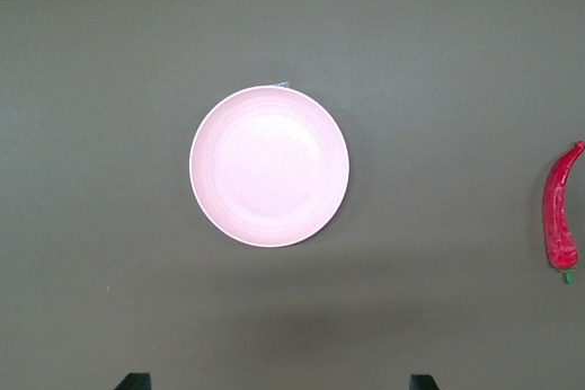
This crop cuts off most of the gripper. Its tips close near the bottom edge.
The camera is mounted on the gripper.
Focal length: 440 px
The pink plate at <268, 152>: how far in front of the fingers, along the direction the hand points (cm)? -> 40.3 cm
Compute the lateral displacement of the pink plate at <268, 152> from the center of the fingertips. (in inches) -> left: 1.6 in
